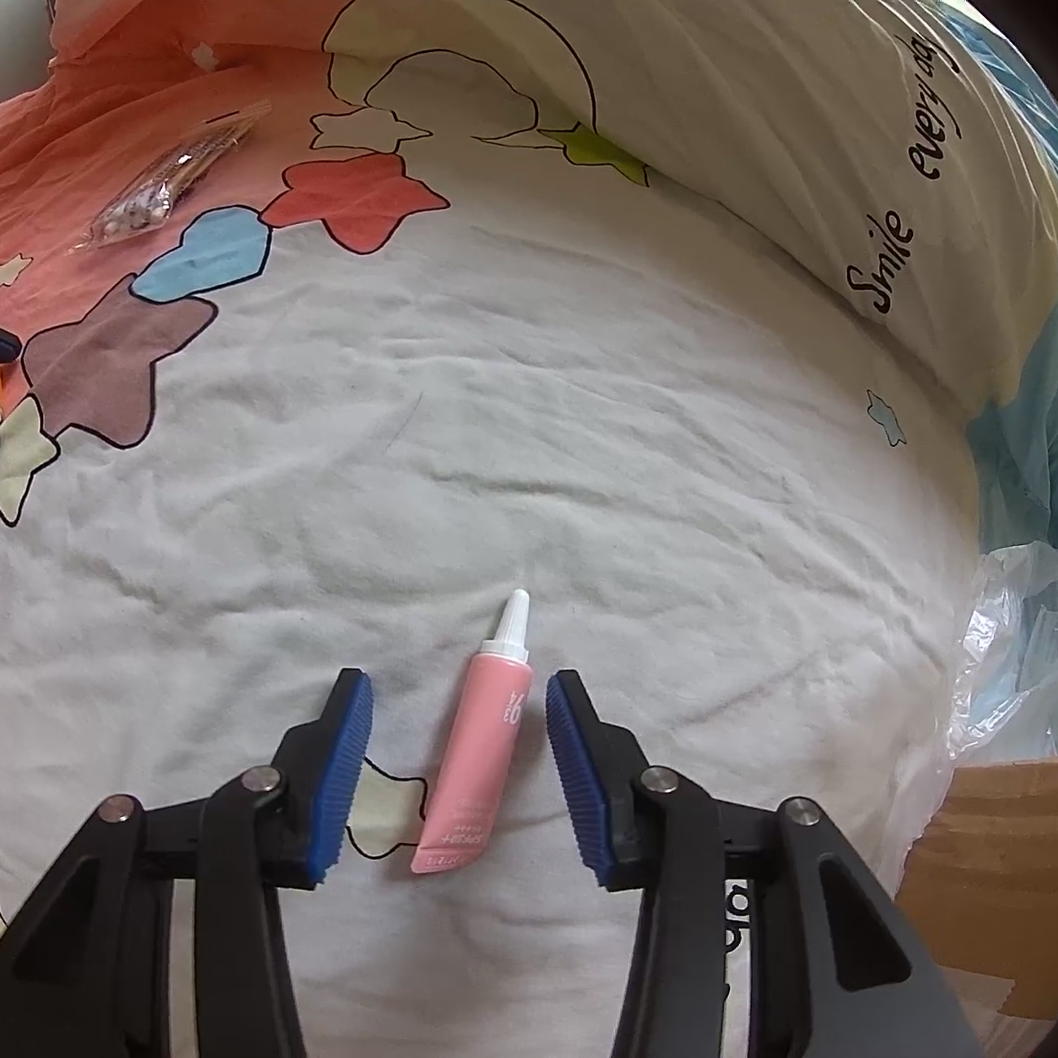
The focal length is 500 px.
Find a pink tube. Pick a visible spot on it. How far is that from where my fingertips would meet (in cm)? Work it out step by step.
Where the fingertips would meet: pixel (460, 694), depth ~ 12.9 cm
Pink tube: pixel (476, 766), depth ~ 11.3 cm
Forward = object depth - fingertip depth = 11.3 - 12.9 = -1.6 cm
Right of the fingertips ~ 0.4 cm
Down from the fingertips ~ 1.4 cm
Total distance = sqrt(forward**2 + right**2 + down**2) = sqrt((-1.6)**2 + 0.4**2 + 1.4**2) = 2.2 cm
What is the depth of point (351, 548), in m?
0.13
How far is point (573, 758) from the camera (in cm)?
8.9
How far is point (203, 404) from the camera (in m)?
0.14
